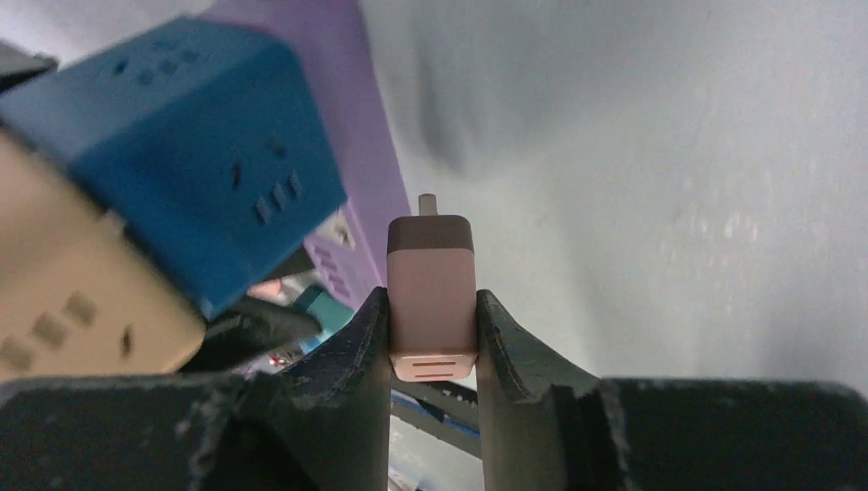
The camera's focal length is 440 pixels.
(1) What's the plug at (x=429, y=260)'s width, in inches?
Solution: approximately 1.0 inches
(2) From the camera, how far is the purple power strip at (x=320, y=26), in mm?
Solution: approximately 138 millimetres
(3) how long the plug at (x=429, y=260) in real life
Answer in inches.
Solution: approximately 2.3 inches
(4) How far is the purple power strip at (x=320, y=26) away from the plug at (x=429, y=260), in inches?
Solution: approximately 3.2 inches
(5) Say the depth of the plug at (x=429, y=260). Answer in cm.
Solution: approximately 12.9 centimetres
